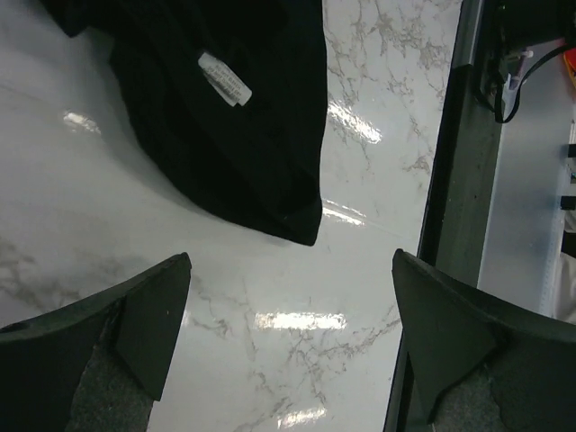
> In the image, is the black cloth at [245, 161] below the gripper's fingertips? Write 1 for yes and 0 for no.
0
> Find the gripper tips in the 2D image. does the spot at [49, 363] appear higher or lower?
lower
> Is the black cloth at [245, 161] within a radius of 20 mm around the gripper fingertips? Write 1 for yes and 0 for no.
0
